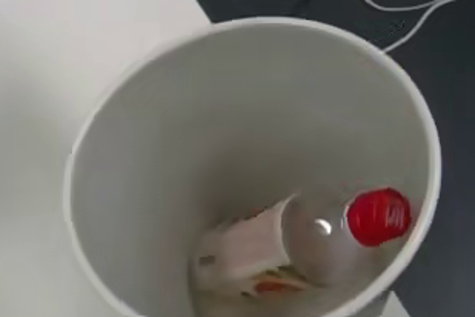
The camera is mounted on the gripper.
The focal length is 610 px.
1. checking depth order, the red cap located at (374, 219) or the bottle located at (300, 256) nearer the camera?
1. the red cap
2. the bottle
1.
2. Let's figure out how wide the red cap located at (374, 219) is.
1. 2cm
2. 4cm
2.
